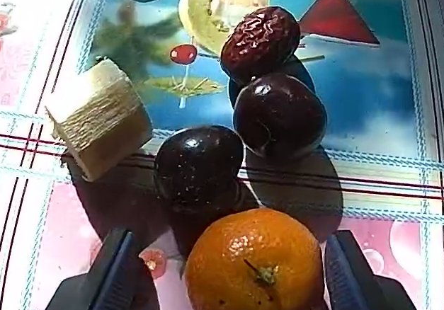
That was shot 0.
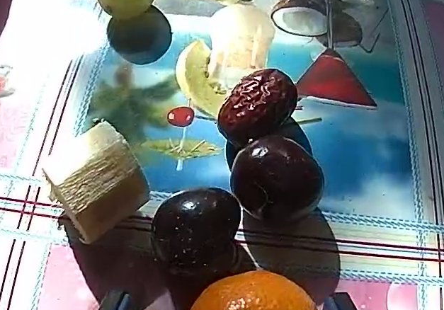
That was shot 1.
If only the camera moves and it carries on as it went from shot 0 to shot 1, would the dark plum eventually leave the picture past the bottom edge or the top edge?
the bottom edge
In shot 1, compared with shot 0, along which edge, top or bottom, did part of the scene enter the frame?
top
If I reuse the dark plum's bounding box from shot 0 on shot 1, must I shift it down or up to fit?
down
